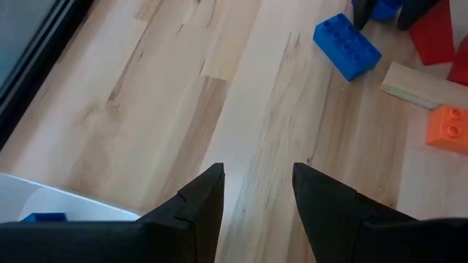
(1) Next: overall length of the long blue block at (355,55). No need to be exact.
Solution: 0.07 m.
